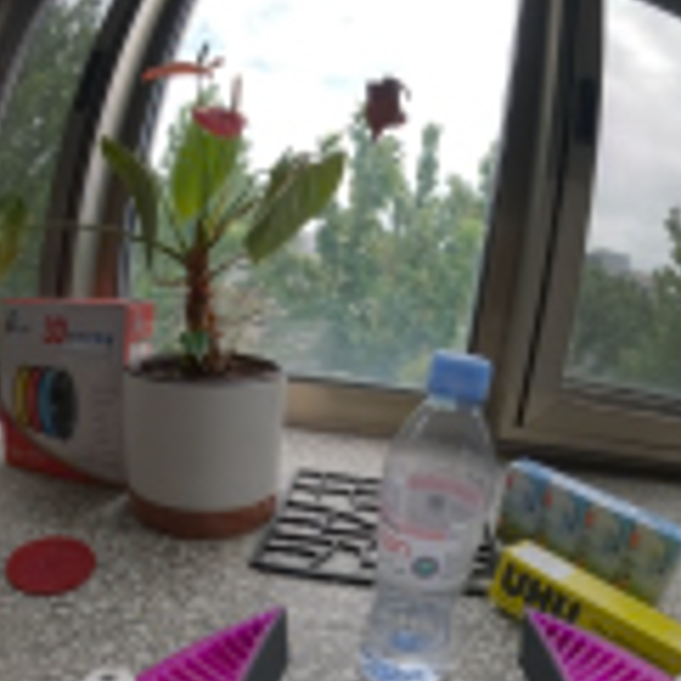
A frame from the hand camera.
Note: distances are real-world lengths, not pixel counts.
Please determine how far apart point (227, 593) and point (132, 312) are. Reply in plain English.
Point (132, 312) lies at a distance from point (227, 593) of about 303mm.
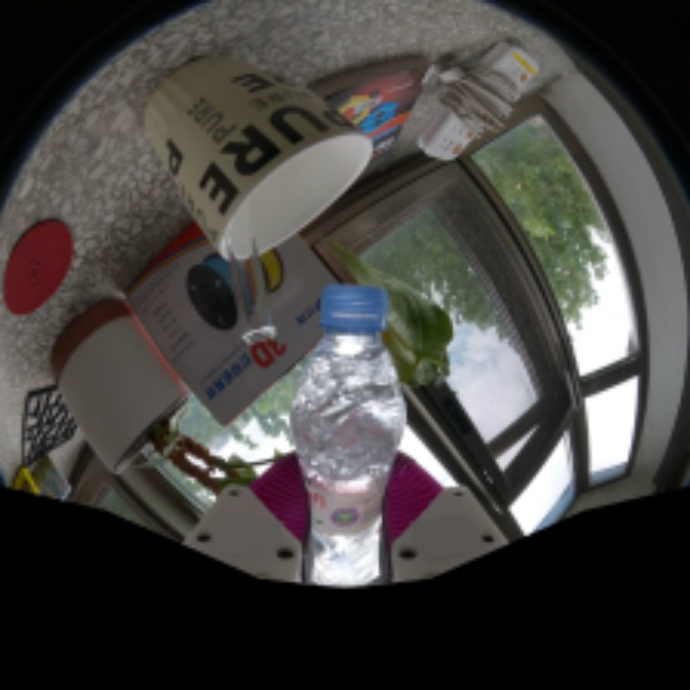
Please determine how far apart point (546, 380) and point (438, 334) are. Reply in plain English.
Point (438, 334) lies at a distance from point (546, 380) of about 901mm.
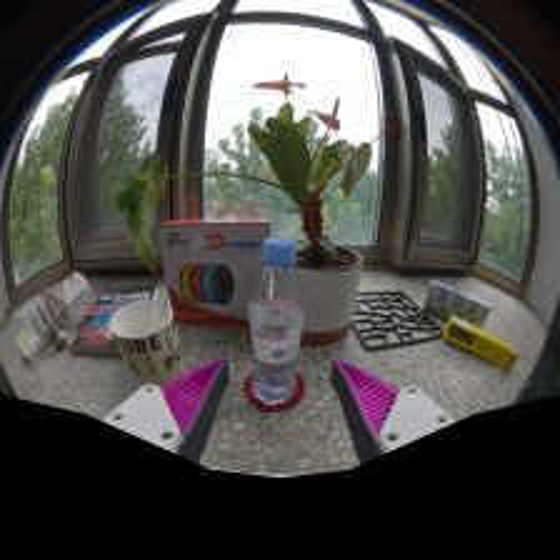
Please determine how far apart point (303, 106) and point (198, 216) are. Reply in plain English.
Point (198, 216) lies at a distance from point (303, 106) of about 520mm.
